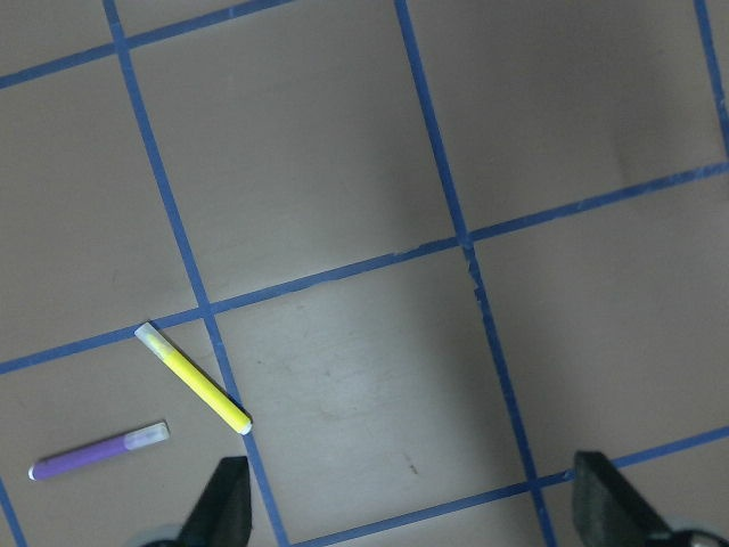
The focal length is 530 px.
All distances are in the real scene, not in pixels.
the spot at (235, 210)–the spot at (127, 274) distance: 110 millimeters.
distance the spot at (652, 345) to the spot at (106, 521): 519 millimeters.
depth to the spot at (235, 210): 447 millimeters.
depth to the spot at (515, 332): 462 millimeters.
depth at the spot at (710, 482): 481 millimeters.
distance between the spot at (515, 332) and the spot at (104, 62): 414 millimeters.
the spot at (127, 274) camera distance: 454 millimeters.
